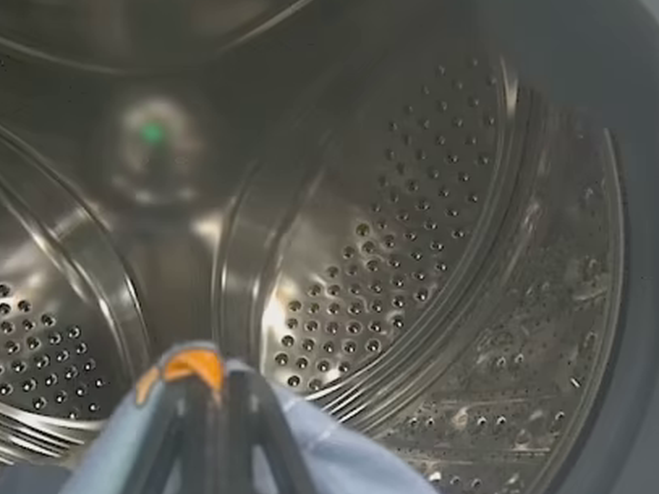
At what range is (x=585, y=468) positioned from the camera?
25.7 centimetres

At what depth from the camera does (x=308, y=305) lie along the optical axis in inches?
21.85

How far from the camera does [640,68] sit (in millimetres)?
169

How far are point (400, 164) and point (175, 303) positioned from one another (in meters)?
0.17

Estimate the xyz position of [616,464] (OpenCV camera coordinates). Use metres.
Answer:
(0.085, 0.065, 0.245)

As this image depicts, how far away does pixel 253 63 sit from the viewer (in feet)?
1.55

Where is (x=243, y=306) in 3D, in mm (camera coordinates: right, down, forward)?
(-58, 42, 536)

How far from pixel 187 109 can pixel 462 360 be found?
248 mm

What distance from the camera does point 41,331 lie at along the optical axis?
1.693ft

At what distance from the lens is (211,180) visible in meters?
0.50

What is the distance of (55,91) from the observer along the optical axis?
457 mm

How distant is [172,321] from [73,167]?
0.401 ft

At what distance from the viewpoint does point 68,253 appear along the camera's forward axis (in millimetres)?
504

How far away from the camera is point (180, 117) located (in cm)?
47.8

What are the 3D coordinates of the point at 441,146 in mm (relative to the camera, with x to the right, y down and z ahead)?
(72, -65, 533)
